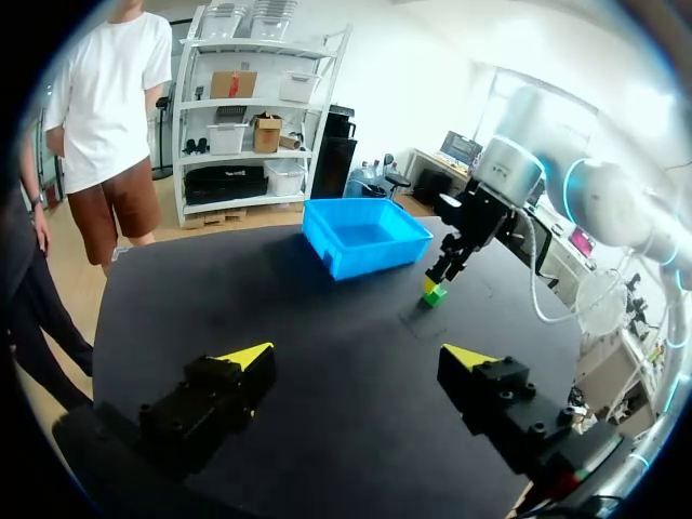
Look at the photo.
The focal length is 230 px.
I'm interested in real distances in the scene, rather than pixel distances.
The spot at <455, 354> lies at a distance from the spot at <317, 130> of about 1867 millimeters.
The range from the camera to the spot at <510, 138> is 219 millimeters.
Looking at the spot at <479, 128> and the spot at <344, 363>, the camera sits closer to the spot at <344, 363>.
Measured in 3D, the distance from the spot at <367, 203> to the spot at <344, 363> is 366 millimeters.
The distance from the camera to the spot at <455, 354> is 90 millimeters.
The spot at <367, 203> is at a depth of 519 millimeters.
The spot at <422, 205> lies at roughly 2794 millimeters from the camera.
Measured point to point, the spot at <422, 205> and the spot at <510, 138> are 2719 millimeters apart.
